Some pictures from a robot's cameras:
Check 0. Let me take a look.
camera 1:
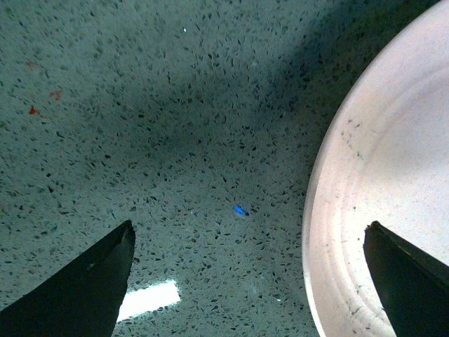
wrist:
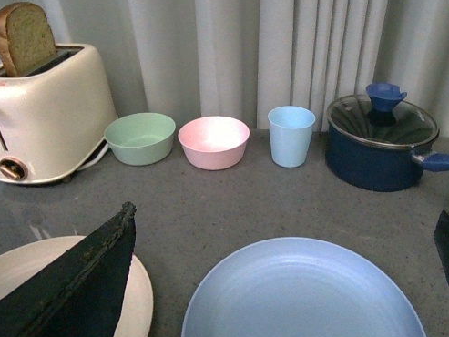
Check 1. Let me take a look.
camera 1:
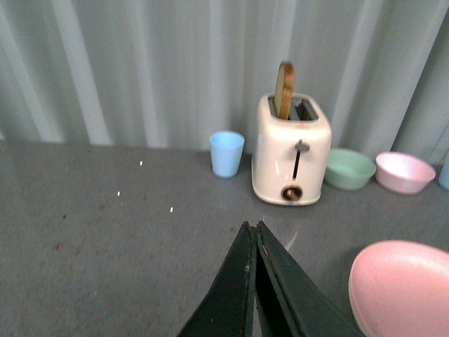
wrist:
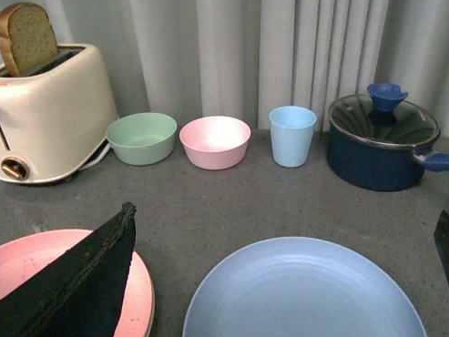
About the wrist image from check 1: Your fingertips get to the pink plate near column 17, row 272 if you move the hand 26.6 centimetres left, 25.2 centimetres down and 18.9 centimetres forward.
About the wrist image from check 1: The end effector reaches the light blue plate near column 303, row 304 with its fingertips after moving 4.4 centimetres right, 26.7 centimetres down and 16.4 centimetres forward.
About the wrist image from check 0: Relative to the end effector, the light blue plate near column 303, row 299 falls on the right.
